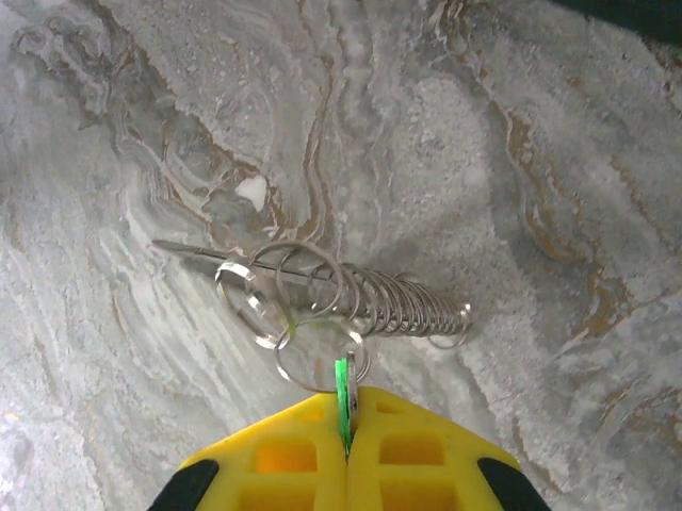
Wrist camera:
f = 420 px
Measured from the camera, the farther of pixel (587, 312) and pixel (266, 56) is pixel (266, 56).
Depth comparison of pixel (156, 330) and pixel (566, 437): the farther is pixel (156, 330).
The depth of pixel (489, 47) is 235 millimeters.
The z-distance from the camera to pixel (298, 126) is 249 millimeters.
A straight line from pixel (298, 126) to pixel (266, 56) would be 53 millimeters long.
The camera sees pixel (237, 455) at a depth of 66 millimeters.
